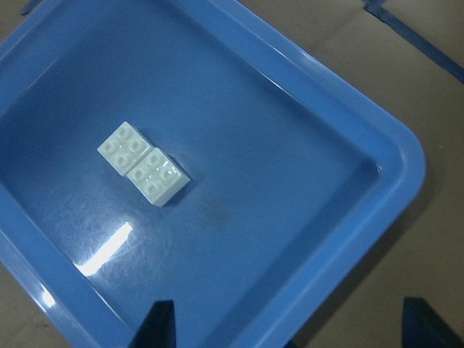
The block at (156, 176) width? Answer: Approx. 3.6 cm
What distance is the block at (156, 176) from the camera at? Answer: Approx. 28.5 cm
